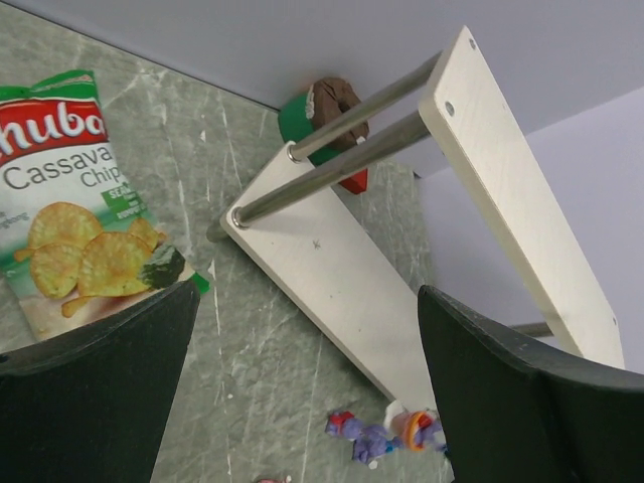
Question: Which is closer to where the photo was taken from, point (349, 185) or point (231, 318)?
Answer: point (231, 318)

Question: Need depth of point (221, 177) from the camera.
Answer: 22.5 inches

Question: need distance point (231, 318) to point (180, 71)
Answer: 14.4 inches

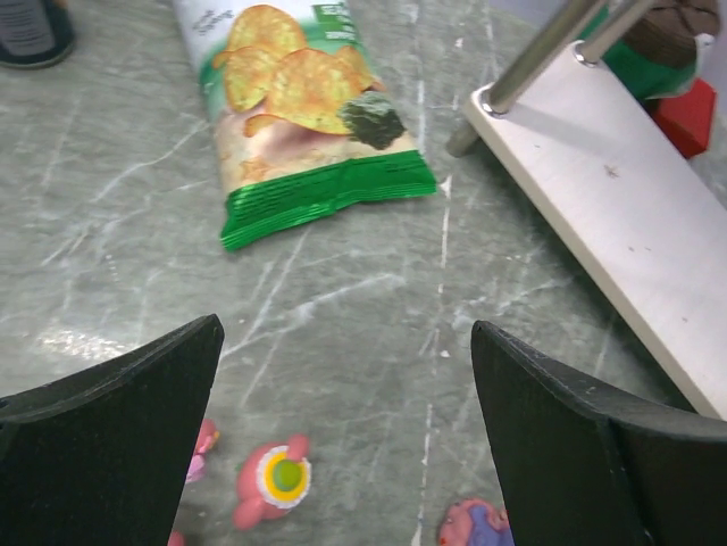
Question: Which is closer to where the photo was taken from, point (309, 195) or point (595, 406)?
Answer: point (595, 406)

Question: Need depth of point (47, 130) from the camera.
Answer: 12.7 inches

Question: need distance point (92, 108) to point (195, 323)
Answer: 11.7 inches

